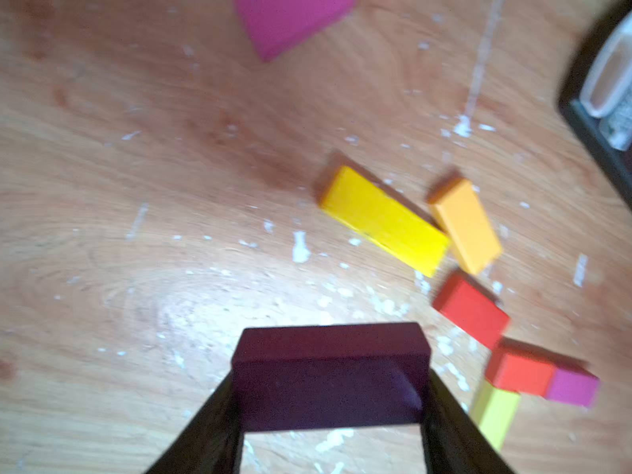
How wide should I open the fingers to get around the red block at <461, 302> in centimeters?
Around 2.8 centimeters, I'd say.

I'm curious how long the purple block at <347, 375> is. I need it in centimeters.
Best guess, 5.8 centimeters.

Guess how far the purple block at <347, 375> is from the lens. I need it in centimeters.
About 7.9 centimeters from the camera.

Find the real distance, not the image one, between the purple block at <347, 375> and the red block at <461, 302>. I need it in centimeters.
About 14.7 centimeters.

